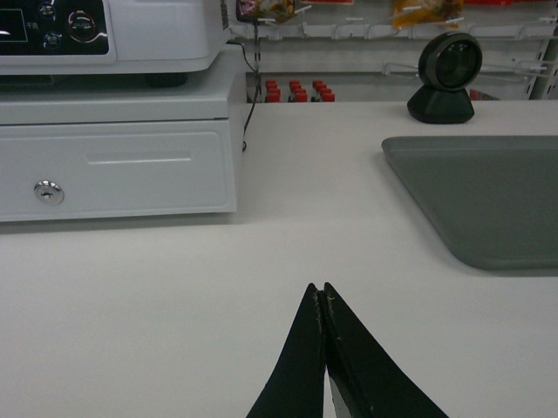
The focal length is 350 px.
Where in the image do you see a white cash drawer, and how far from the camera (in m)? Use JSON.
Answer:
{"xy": [118, 170], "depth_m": 0.277}

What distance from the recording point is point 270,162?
1.473 ft

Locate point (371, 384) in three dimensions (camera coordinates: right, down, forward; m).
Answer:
(0.016, 0.032, 0.065)

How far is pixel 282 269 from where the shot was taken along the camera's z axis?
0.267 metres

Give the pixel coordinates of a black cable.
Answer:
[254,107]

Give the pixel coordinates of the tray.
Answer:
(479,199)

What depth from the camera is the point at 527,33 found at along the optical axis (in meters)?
1.055

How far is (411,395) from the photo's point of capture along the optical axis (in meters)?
0.062

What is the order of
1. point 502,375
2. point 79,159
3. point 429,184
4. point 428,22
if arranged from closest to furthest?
point 502,375 < point 79,159 < point 429,184 < point 428,22

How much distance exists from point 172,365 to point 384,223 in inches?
8.47

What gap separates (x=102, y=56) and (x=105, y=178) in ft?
0.300

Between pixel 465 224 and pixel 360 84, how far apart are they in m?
0.950

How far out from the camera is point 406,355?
0.660 ft

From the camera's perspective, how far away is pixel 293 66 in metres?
1.113

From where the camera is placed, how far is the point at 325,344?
84mm

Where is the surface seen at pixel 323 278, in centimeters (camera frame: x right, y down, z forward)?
(2.9, 4.6, 25.8)

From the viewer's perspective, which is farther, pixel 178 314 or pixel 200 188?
pixel 200 188

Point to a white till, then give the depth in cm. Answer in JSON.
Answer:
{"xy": [139, 178], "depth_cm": 28.3}

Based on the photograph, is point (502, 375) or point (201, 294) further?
point (201, 294)

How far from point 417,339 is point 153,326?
16.3 cm

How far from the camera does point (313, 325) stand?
0.080m
